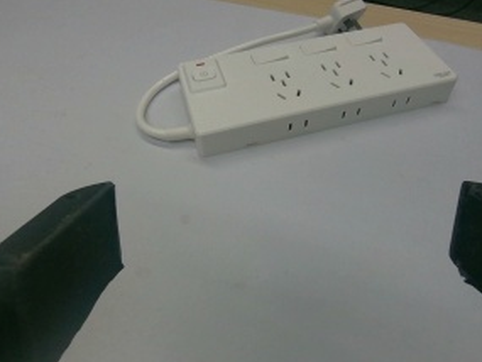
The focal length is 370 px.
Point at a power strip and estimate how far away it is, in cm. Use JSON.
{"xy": [281, 92], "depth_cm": 28.2}
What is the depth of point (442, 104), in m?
0.310
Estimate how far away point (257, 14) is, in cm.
40.2
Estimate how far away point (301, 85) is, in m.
0.287
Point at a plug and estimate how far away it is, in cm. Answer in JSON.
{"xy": [340, 22], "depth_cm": 34.7}
